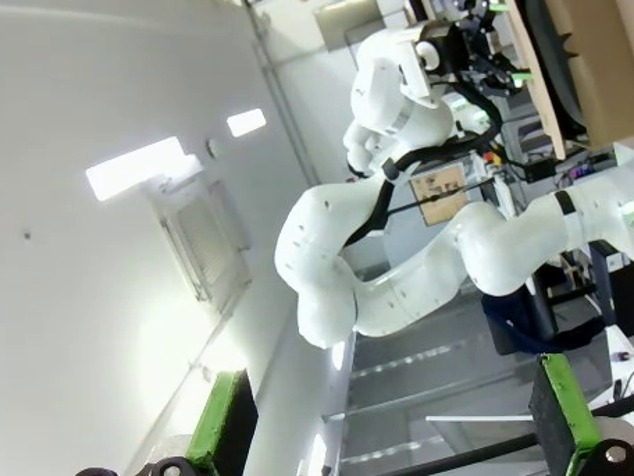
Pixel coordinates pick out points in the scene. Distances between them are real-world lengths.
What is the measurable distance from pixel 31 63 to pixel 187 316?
155.1 centimetres

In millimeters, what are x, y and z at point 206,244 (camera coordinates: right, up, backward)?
(-693, -38, -3118)

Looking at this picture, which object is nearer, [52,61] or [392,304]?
[392,304]

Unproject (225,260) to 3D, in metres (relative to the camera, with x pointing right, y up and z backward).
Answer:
(-0.600, -0.149, -3.289)

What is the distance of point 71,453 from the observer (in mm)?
1679

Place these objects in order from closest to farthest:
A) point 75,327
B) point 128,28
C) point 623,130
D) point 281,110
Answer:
point 623,130 → point 75,327 → point 128,28 → point 281,110

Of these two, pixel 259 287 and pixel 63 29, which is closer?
pixel 63 29

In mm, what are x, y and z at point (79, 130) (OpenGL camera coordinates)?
(-1181, 530, -2288)

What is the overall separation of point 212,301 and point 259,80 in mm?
2741

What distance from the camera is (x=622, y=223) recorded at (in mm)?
791

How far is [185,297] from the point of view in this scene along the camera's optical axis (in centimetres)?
275.5

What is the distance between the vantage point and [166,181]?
2.88 meters

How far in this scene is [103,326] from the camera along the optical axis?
209.2cm

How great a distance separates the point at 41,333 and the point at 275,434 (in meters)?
1.84

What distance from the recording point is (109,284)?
7.240 ft

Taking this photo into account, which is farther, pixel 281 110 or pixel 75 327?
pixel 281 110

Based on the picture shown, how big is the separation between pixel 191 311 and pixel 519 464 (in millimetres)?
2492

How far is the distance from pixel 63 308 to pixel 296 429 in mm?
2052

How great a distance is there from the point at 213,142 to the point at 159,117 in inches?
25.86

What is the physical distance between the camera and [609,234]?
2.670 ft

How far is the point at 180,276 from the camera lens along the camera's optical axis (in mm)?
2762

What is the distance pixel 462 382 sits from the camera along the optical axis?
4.08 m

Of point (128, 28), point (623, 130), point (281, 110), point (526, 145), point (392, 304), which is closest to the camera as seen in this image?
point (623, 130)
